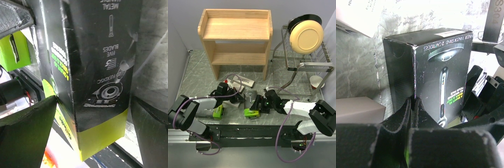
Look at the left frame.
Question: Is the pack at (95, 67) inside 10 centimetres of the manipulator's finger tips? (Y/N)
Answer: Y

